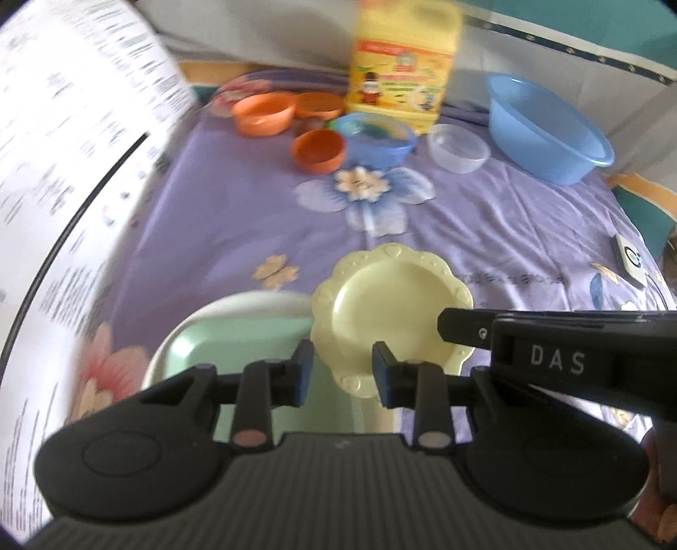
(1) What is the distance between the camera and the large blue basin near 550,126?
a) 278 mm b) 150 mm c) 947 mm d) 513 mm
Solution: d) 513 mm
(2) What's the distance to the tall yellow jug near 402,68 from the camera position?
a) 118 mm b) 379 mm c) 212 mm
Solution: b) 379 mm
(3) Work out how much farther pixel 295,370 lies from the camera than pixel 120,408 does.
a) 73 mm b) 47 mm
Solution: b) 47 mm
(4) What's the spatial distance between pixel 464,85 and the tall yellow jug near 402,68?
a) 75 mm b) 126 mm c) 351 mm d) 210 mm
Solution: d) 210 mm
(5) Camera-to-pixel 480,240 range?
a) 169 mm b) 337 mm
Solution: b) 337 mm
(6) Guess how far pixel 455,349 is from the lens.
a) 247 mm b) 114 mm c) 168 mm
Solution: c) 168 mm
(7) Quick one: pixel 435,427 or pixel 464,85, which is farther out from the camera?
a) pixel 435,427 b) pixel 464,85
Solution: b) pixel 464,85
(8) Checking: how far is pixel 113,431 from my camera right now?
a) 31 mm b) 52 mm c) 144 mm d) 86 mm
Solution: b) 52 mm
